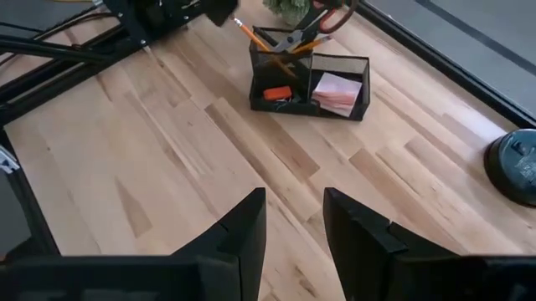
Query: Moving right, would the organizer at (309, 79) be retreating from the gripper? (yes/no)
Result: yes
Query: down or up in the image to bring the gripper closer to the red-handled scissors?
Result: up
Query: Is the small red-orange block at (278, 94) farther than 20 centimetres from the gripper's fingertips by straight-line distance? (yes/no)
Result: yes
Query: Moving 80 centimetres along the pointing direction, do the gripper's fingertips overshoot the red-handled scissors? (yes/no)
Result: yes
